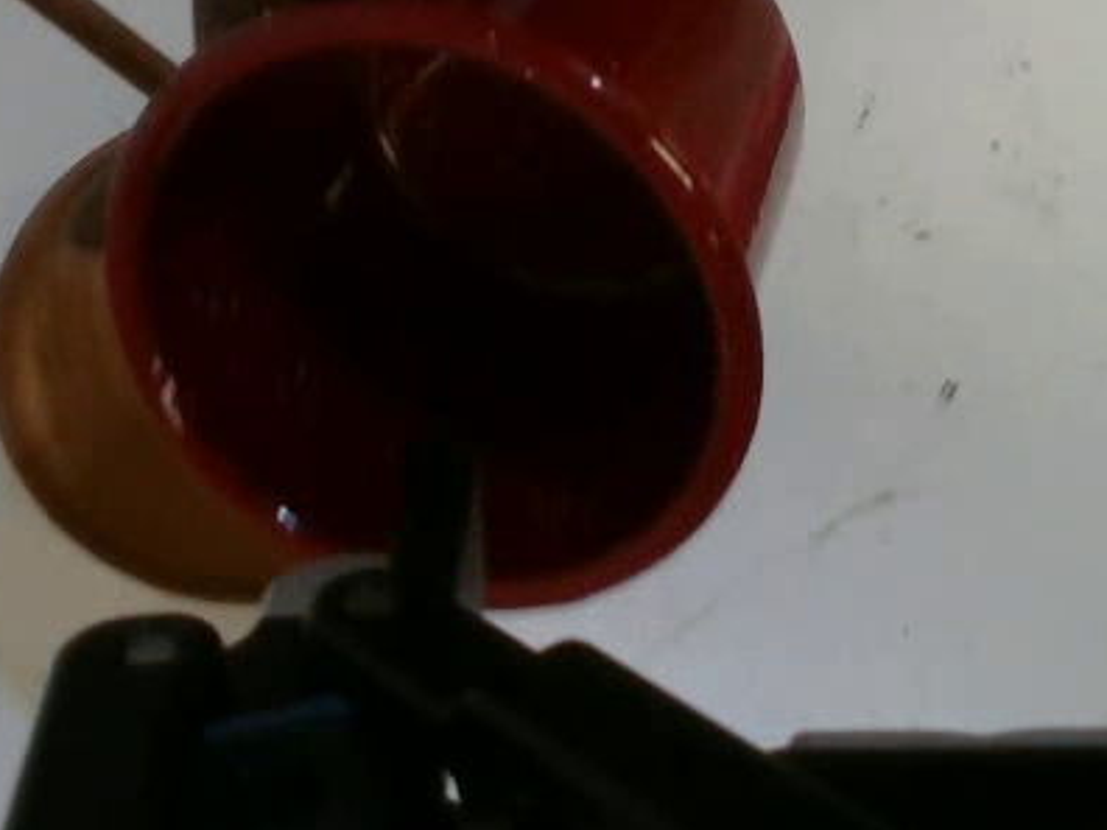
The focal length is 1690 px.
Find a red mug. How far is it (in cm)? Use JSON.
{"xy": [457, 202], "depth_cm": 31.2}
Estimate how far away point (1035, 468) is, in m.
0.518
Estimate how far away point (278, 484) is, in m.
0.273
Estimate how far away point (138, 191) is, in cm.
25.2
